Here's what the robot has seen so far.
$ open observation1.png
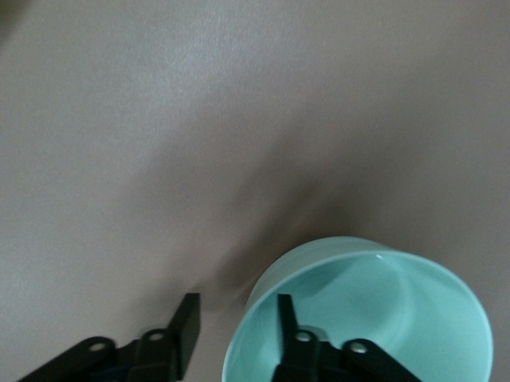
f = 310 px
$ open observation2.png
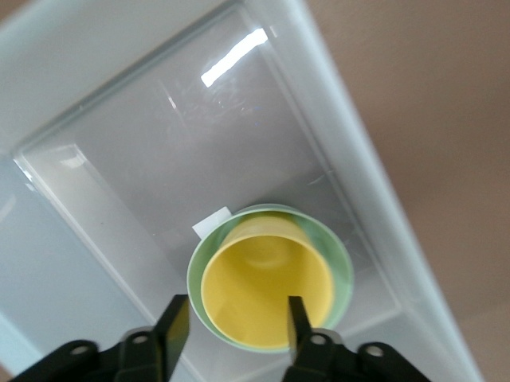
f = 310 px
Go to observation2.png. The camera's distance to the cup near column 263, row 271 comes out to twenty-six centimetres.
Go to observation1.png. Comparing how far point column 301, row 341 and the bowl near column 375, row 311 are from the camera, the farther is the bowl near column 375, row 311.
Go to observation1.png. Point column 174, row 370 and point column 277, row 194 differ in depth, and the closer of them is point column 174, row 370.
